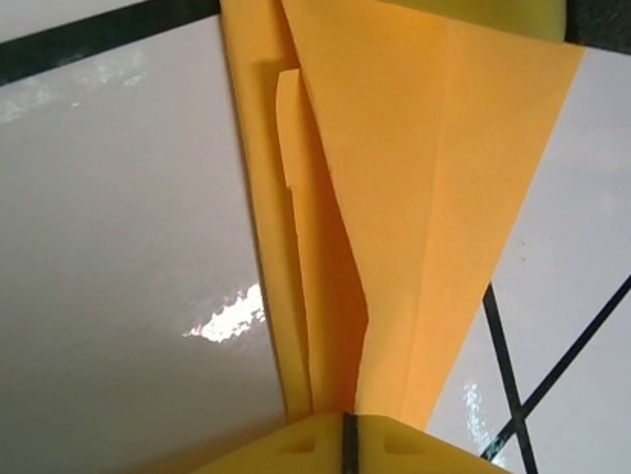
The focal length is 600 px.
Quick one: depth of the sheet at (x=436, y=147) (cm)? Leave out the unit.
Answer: 10.3
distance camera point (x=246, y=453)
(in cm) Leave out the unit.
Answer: 7.9
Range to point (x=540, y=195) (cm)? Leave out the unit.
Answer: 13.0
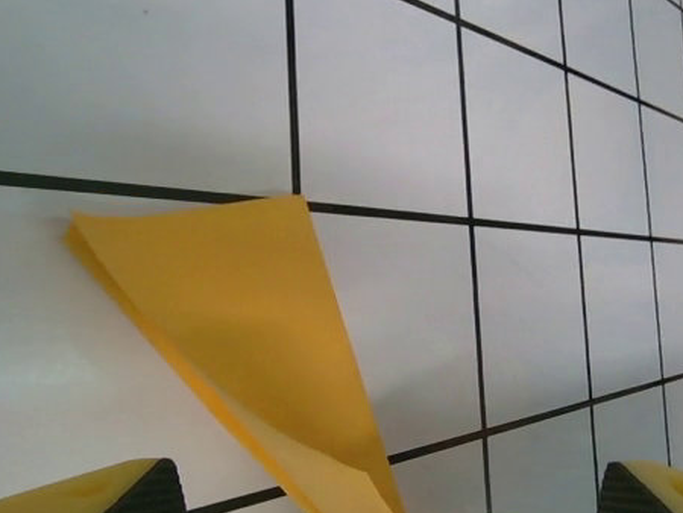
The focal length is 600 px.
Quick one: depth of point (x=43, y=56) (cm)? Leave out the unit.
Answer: 17.4
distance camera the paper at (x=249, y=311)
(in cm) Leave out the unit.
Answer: 20.4
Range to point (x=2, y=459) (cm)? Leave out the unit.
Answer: 15.7
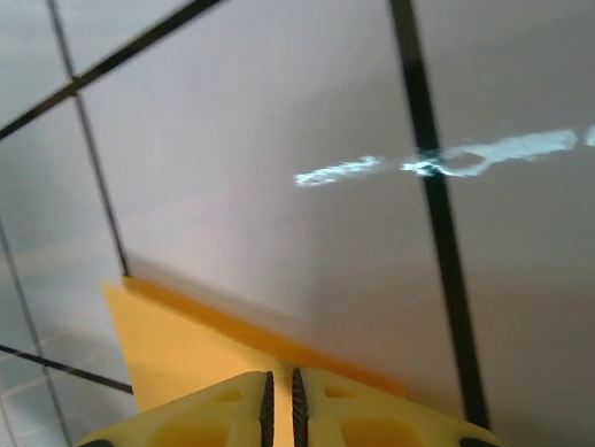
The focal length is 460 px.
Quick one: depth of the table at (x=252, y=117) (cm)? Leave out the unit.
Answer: 9.1
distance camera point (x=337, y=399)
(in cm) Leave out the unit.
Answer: 7.5
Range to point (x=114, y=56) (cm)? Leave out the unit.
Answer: 11.3
